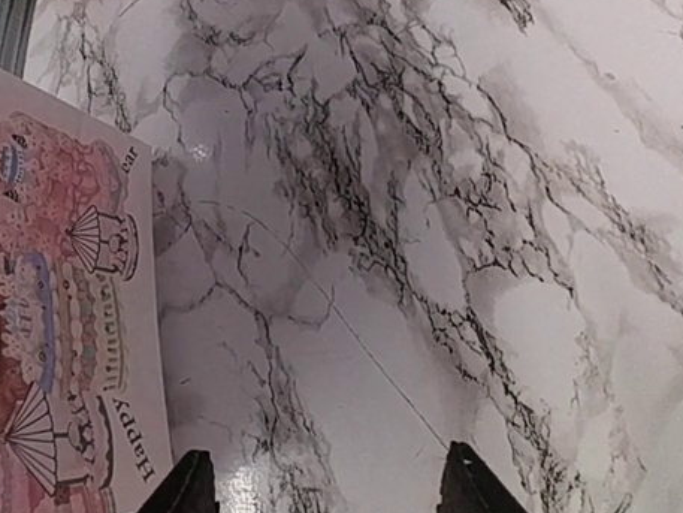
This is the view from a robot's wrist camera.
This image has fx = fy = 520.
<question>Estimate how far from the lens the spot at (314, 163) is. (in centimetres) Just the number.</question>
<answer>28.2</answer>
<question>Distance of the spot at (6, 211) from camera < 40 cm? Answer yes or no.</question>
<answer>yes</answer>
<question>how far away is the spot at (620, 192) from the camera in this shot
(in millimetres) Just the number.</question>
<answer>237</answer>
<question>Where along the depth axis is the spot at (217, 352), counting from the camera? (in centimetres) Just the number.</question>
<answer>27.4</answer>
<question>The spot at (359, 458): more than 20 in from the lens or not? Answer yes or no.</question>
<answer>no</answer>
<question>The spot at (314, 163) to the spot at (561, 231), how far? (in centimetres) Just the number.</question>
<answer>13.7</answer>
